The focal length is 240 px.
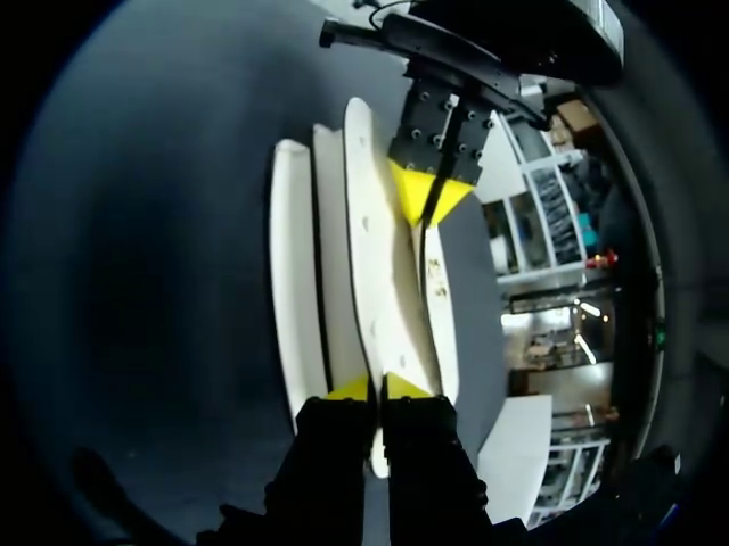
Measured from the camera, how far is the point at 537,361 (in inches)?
139.58

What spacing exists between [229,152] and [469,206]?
0.520 metres

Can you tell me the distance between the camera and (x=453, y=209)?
16.40 inches

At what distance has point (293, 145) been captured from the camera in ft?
0.489

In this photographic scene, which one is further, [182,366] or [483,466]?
[483,466]

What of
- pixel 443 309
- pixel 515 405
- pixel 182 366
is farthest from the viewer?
pixel 515 405

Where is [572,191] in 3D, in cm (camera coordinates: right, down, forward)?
(210.3, -98.9, 182.9)

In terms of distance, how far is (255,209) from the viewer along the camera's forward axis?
5.04 inches

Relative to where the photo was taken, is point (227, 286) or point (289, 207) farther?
point (289, 207)

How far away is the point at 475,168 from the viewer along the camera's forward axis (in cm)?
13.0

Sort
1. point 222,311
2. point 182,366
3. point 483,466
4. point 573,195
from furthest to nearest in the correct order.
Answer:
point 573,195 → point 483,466 → point 222,311 → point 182,366

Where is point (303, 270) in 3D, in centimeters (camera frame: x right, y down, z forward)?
(-4.3, -0.8, 13.7)

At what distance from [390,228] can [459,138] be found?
69mm

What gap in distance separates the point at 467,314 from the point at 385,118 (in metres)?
0.328

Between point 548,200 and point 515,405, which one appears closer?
point 515,405

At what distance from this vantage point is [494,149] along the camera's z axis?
0.388 meters

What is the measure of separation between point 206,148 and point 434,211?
0.149 metres

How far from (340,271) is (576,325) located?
183.44 inches

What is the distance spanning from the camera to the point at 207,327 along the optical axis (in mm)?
97

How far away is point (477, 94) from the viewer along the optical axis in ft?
0.310

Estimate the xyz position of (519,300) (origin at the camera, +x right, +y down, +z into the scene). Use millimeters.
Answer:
(1622, 197, 2399)

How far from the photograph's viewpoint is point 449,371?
15.9 centimetres

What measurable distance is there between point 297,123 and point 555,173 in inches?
113.63
